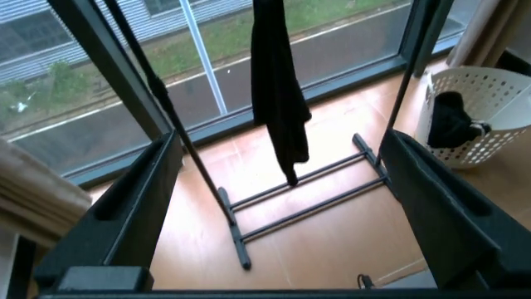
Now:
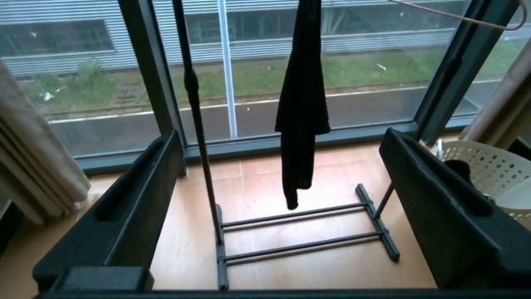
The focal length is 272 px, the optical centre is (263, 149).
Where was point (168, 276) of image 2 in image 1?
[192, 266]
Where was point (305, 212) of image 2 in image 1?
[308, 174]
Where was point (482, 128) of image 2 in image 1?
[469, 48]
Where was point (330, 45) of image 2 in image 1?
out of view
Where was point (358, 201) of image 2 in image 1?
[357, 151]
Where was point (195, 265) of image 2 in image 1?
[214, 249]
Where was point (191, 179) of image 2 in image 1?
[189, 168]
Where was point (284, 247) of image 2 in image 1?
[295, 214]
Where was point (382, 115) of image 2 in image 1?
[366, 55]
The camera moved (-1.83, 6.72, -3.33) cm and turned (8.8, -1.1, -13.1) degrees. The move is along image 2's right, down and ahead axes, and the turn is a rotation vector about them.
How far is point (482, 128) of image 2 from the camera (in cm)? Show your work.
Match in image 1: (469, 48)
Lens distortion: small
With the camera's turn undone = (469, 48) rotated by (-8.8, 1.1, 13.1) degrees = (483, 140)
Disparity in y = 140 - 128 = 12 px
Pixels from centre = 140 - 149 = -9 px
Depth = (focal length · move down - pixels from centre · move ahead) / disparity = (272 · 6.72 - (-9) · (-3.33)) / 12 = (1827.84 - 29.97) / 12 = 1797.87 / 12 = 149.8 cm
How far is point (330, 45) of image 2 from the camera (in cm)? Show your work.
Match in image 1: out of view, so can't triangulate
Estimated depth ≈ 127.3 cm
